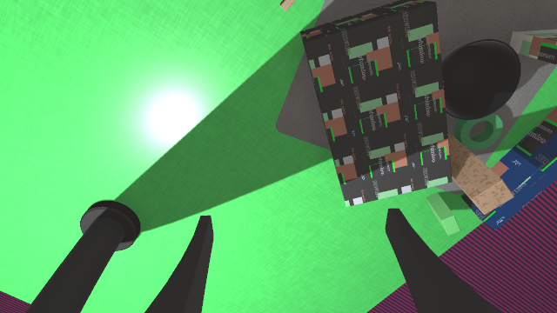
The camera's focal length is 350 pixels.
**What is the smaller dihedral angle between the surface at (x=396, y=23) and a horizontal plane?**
0°.

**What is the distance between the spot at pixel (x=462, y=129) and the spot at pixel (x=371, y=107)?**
6.9 inches.

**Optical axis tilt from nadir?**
27°.

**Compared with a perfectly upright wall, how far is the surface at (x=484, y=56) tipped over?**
90°.

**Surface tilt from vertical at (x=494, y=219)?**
90°.

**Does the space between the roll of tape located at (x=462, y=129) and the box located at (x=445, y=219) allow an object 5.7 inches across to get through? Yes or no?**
No.

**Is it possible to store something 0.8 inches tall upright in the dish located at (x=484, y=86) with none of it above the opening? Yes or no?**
Yes.

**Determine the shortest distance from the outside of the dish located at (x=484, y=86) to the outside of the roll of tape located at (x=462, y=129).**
0.4 inches.

